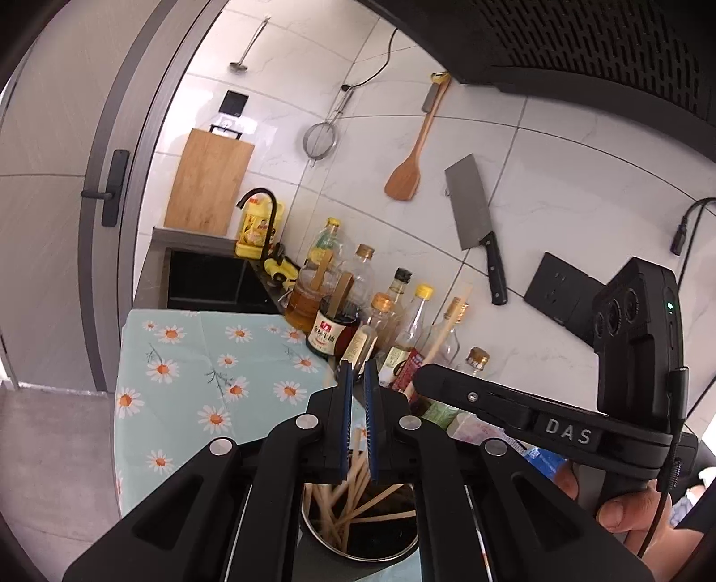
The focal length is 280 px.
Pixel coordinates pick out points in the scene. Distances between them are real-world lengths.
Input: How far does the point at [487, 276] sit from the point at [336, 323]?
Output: 12.3 inches
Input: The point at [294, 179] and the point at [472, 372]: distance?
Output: 37.6 inches
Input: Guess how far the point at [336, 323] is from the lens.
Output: 22.5 inches
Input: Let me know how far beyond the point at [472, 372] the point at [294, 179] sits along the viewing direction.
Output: 23.4 inches
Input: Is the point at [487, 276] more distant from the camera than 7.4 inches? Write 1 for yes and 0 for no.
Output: 1
